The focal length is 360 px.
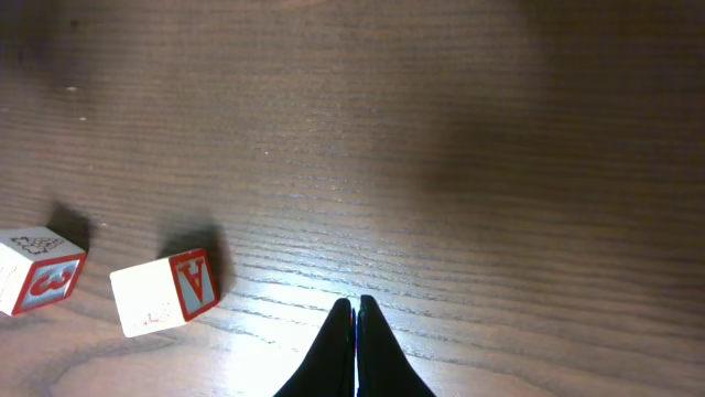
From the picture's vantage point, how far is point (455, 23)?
0.530 feet

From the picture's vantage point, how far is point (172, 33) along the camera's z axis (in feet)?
0.602

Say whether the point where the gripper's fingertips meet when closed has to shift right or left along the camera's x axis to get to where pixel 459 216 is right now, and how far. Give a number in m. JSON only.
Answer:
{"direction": "right", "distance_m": 0.051}

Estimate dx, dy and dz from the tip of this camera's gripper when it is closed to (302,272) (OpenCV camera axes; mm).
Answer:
(-23, 2, 80)

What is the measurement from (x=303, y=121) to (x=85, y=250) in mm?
140

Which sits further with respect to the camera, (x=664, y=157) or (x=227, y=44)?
(x=227, y=44)

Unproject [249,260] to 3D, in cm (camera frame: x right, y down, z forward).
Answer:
(-5.0, 3.2, 17.9)

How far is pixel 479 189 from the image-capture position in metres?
0.161

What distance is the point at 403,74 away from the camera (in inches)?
6.52

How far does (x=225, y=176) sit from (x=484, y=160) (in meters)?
0.125

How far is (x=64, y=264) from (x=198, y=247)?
6.9cm

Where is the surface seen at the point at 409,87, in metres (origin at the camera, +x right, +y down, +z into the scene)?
(0.028, -0.050, 0.165)

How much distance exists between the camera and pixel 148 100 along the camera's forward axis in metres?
0.186

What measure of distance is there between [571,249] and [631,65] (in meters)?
0.082

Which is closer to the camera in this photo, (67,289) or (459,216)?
(459,216)

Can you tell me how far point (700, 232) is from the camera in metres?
0.147

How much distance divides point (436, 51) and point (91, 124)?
0.602 ft

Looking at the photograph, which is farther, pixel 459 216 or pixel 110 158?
pixel 110 158

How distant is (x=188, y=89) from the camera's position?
0.182 m

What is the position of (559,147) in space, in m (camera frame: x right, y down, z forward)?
(0.092, -0.022, 0.155)

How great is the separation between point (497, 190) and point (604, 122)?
53 mm

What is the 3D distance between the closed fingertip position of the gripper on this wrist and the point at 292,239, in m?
0.086

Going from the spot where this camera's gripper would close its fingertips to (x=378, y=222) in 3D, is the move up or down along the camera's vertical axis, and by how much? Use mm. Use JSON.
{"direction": "up", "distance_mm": 23}

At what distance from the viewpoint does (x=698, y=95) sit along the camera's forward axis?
0.481 feet

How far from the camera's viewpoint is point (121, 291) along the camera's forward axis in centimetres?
15.6
